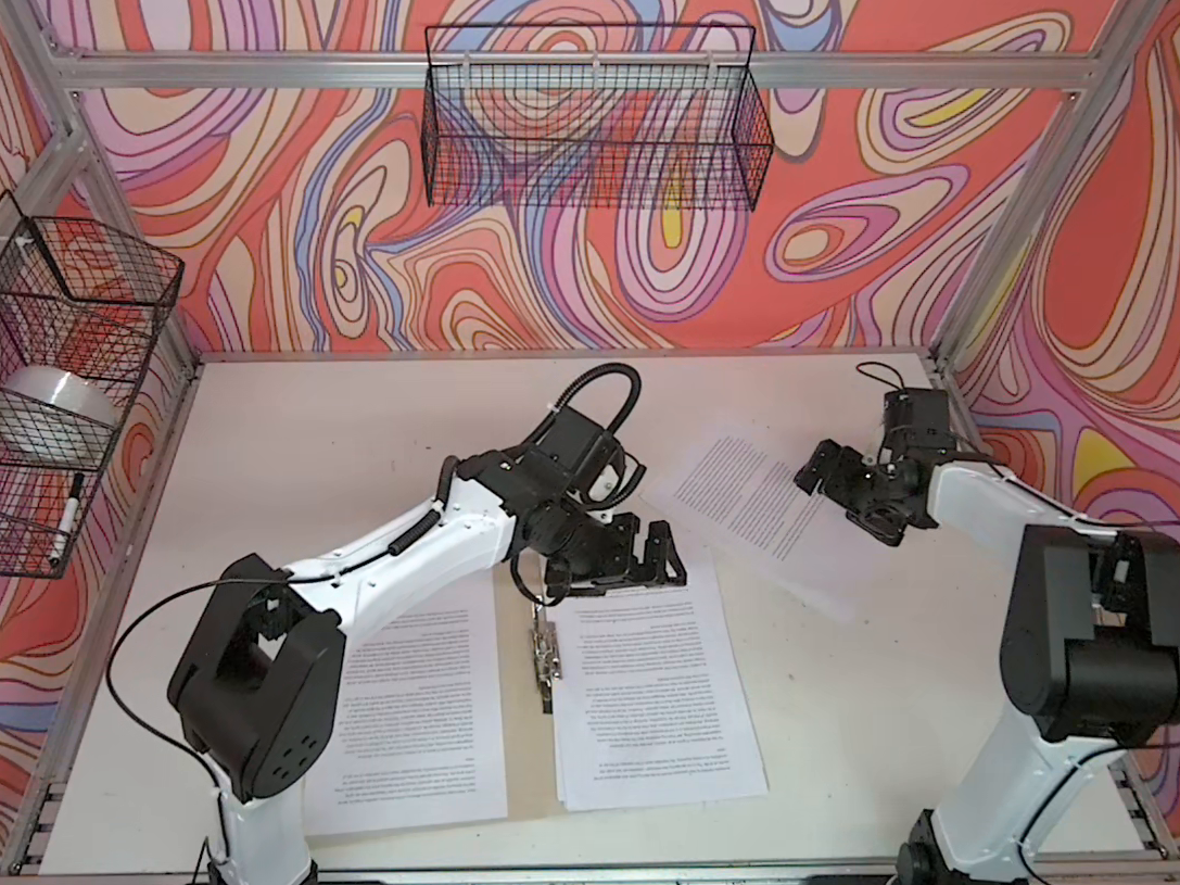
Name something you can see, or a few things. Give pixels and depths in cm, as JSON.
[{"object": "silver tape roll", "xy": [47, 415], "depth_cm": 71.1}]
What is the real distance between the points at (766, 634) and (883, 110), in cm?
66.6
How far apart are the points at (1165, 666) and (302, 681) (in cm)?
53.9
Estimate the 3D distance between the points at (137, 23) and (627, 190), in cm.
61.8
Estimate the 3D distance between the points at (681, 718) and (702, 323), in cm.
61.3
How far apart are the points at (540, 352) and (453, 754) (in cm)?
64.1
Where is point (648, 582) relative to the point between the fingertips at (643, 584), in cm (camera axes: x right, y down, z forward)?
-0.8, -2.1, -9.7
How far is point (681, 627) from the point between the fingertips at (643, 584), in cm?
13.6
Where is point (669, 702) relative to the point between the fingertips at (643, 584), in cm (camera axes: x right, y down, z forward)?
3.6, 14.1, 5.0
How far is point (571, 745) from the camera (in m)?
0.85
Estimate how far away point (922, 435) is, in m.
0.80
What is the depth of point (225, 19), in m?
0.89
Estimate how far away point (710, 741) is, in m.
0.87
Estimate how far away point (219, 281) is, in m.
1.16
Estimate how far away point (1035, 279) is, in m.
1.08
